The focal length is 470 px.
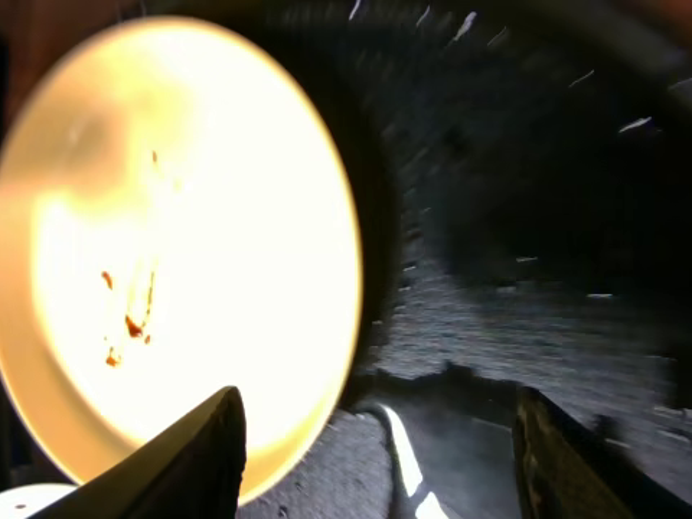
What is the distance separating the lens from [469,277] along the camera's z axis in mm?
145

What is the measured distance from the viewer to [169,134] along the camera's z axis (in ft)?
0.621

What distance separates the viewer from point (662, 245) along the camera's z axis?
12.2 centimetres

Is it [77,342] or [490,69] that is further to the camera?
[77,342]

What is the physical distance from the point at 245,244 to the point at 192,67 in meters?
0.068

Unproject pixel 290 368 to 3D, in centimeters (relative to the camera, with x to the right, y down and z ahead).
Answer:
(-2.0, 3.9, 17.0)

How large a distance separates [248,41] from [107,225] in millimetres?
99

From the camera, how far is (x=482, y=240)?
0.143 meters

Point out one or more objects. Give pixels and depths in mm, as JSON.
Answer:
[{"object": "yellow plate", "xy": [178, 216], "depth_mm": 192}]

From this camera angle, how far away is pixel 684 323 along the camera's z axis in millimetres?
120

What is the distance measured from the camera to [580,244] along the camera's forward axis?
0.131m

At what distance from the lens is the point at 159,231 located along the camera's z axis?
19.6 centimetres

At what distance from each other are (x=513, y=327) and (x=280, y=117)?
4.22 inches

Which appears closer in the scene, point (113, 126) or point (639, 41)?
point (639, 41)

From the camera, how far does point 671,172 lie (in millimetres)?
121

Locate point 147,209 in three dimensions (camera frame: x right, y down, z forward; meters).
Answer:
(-0.081, -0.021, 0.198)

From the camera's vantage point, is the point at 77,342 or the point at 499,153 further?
the point at 77,342

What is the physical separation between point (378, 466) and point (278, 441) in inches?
1.49
